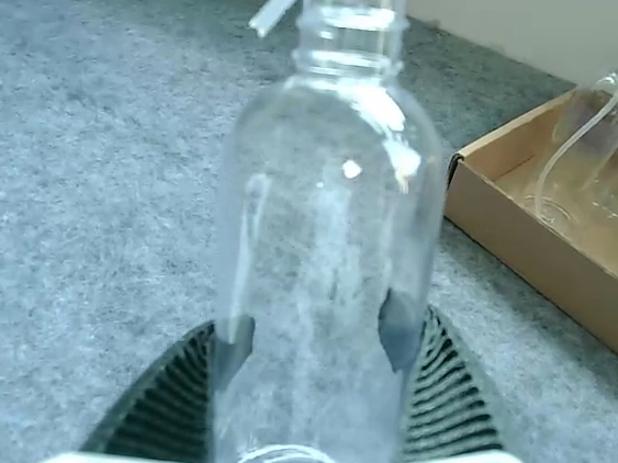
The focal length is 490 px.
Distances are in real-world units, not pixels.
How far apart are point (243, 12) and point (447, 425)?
43.8 cm

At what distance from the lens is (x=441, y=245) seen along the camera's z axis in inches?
10.70

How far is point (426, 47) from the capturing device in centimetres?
43.5

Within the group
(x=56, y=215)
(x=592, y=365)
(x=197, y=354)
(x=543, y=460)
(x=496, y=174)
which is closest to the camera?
(x=197, y=354)

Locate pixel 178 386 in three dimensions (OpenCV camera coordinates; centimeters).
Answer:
(-2.5, 3.0, 9.7)

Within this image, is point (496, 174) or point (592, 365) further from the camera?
point (496, 174)

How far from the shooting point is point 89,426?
7.57 inches

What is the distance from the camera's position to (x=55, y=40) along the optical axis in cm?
38.7

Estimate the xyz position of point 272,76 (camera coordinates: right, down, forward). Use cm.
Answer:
(-2.8, -11.9, 37.8)

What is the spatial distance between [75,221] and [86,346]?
0.251 ft

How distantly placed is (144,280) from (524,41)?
37.4 centimetres

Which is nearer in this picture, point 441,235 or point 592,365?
point 592,365

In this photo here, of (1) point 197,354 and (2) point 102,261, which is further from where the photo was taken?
(2) point 102,261

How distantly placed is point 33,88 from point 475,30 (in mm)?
364

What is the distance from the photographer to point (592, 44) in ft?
1.280

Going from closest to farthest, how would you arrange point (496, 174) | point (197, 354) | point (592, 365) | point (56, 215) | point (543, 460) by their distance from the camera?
point (197, 354) → point (543, 460) → point (592, 365) → point (56, 215) → point (496, 174)

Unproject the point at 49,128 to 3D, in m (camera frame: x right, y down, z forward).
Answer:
(-0.159, -0.063, 0.313)

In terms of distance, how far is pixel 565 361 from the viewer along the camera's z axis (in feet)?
0.742

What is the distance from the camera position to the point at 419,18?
1.550 ft

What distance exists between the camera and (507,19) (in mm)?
421

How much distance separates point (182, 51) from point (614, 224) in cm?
33.0

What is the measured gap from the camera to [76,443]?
0.187 meters

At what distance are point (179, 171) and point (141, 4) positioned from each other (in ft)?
0.761
